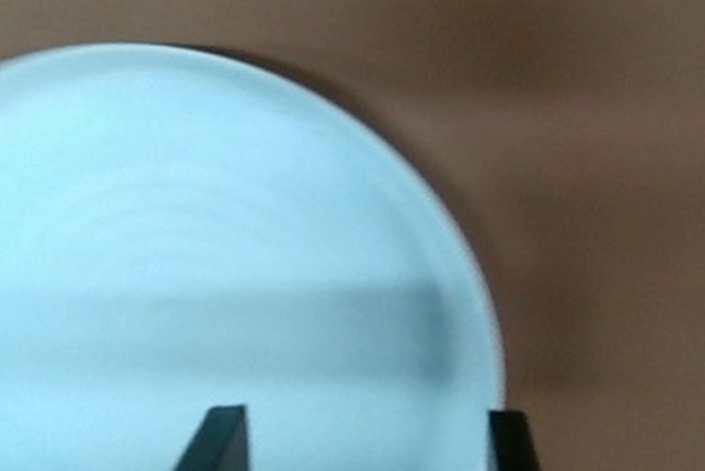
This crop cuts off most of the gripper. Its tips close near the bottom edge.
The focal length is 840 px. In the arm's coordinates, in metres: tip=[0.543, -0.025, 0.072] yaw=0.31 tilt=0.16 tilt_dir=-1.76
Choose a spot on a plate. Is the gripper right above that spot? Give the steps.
Plate: at (109, 242)
Where the gripper would land: (404, 299)
Gap right in the image ≈ -0.085 m
Gap up in the image ≈ 0.016 m
Image right, in the arm's axes = (cos(yaw), sin(yaw)) = (cos(0.31), sin(0.31)) = (0.952, 0.305)
Image up, in the arm's axes = (-sin(yaw), cos(yaw)) = (-0.305, 0.952)
Move = gap right · image right + gap up · image up = -0.085 · (0.952, 0.305) + 0.016 · (-0.305, 0.952) = (-0.086, -0.011) m
New position = tip + move = (0.543, -0.025) + (-0.086, -0.011) = (0.457, -0.036) m
Distance to move = √((-0.086)² + (-0.011)²) = 0.087 m
Lined up (within 0.02 m)? 0.087 ≥ 0.02, so no
